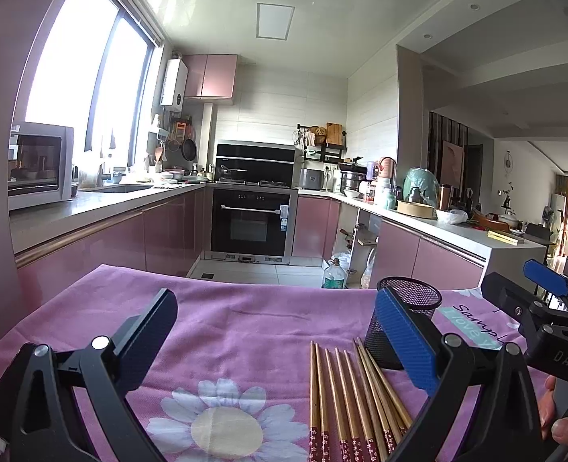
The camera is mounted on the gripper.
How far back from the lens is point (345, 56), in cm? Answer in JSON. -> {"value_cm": 202.4}
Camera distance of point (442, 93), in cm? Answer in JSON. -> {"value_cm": 229.8}
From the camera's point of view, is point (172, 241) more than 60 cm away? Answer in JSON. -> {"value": true}
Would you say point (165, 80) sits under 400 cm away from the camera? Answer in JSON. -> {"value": true}
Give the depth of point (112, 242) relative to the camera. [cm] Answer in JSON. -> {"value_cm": 66.9}
